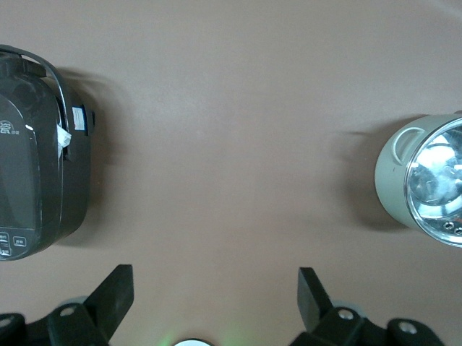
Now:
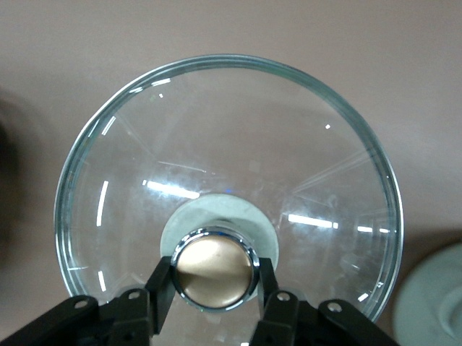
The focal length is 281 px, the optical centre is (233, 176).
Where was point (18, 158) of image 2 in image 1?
[107, 119]
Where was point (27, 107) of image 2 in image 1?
[111, 83]
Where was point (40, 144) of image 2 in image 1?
[121, 107]
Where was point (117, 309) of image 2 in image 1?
on the gripper
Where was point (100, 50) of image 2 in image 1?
[157, 39]
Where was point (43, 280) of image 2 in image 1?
[130, 205]
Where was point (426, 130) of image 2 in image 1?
[370, 57]
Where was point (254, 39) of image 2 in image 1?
[253, 17]
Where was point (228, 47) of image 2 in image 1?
[238, 25]
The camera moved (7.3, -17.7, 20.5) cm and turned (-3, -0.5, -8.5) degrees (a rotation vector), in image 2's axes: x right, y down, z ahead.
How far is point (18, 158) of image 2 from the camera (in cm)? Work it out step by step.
Match in image 1: (107, 119)
Lens distortion: small
With the camera's turn undone = (107, 119) rotated by (3, 0.5, 8.5) degrees = (119, 86)
Shift in x = 119 - 18 = 101 px
Pixels from centre = 119 - 233 = -114 px
Depth = (focal length * move right - pixels from centre * move ahead) / shift = (281 * 7.3 - (-114) * 20.5) / 101 = (2051.3 - (-2337)) / 101 = 4388.3 / 101 = 43.4 cm
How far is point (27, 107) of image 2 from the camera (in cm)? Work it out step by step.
Match in image 1: (111, 83)
Lens distortion: small
With the camera's turn undone = (111, 83) rotated by (3, 0.5, 8.5) degrees = (128, 50)
Shift in x = 128 - 27 = 101 px
Pixels from centre = 128 - 233 = -105 px
Depth = (focal length * move right - pixels from centre * move ahead) / shift = (281 * 7.3 - (-105) * 20.5) / 101 = (2051.3 - (-2152.5)) / 101 = 4203.8 / 101 = 41.6 cm
